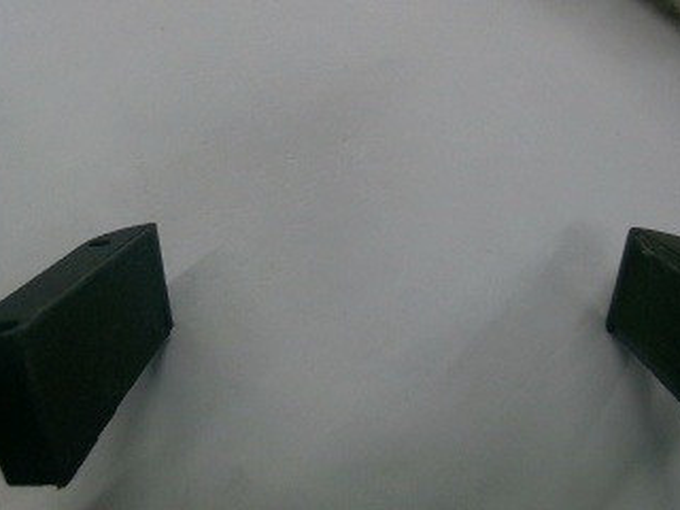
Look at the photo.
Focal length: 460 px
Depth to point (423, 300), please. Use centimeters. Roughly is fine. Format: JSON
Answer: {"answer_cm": 10}
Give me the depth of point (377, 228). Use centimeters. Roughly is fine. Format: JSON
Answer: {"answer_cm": 11}
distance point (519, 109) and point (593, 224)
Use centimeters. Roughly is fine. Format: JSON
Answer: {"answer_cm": 4}
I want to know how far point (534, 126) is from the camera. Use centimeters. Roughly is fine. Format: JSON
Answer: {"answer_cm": 12}
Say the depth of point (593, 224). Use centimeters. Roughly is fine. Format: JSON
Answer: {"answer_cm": 11}
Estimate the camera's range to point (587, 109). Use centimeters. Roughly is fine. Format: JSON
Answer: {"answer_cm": 12}
